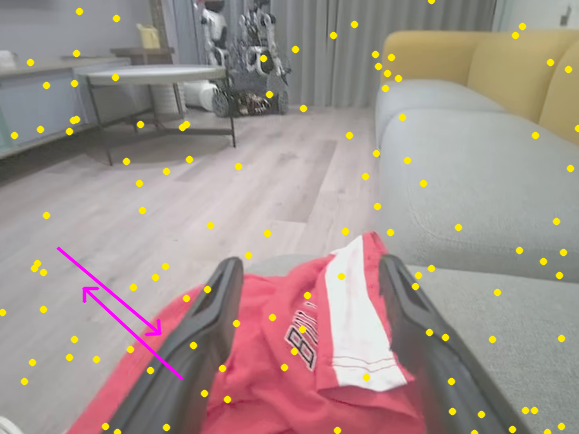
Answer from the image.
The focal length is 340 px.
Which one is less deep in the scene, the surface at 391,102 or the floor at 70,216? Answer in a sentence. That's the floor at 70,216.
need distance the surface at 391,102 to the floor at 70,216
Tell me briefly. Around 160 centimetres.
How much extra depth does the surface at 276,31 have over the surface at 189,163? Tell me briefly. Approximately 150 centimetres.
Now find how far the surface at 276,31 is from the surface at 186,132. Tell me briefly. 185 centimetres
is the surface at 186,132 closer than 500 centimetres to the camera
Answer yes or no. yes
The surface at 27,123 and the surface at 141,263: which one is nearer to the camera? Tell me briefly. The surface at 141,263.
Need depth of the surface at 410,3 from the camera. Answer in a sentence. The surface at 410,3 sits about 316 centimetres away.
